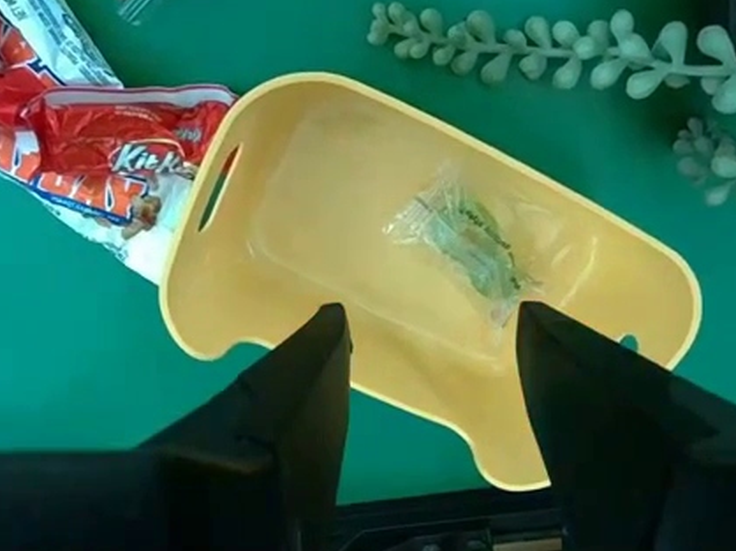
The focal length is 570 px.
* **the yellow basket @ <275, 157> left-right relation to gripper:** left
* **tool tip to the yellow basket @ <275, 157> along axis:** 0.114 metres
